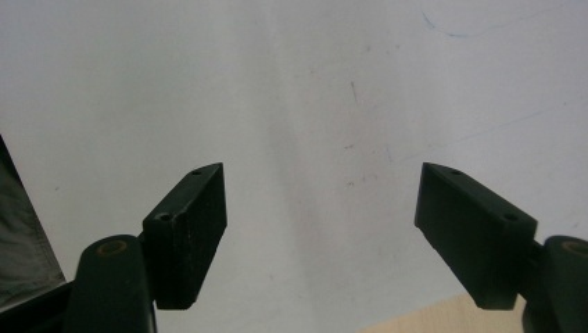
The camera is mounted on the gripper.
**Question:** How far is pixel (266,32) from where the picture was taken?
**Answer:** 20.2 centimeters

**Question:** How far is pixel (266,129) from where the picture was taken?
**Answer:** 21.0 centimeters

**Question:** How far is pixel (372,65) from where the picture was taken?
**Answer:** 21.2 centimeters

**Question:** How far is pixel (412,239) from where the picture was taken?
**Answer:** 22.8 centimeters

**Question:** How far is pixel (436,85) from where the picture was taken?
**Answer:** 21.7 centimeters

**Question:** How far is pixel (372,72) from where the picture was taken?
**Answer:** 21.2 centimeters

